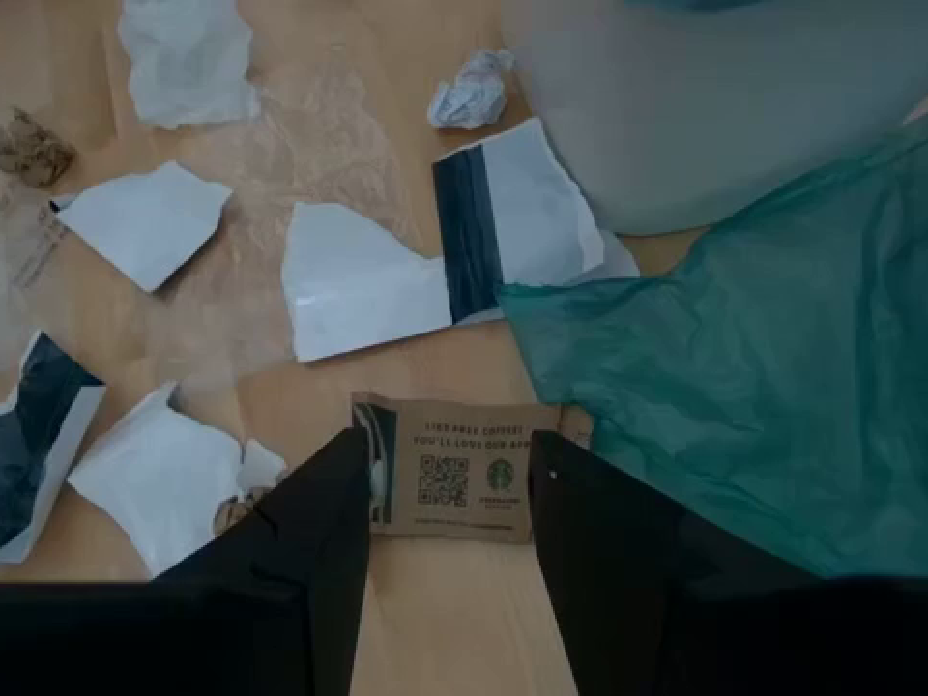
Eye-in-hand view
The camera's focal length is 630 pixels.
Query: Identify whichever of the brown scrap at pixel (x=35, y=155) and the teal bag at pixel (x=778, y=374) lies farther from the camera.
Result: The more distant is the brown scrap.
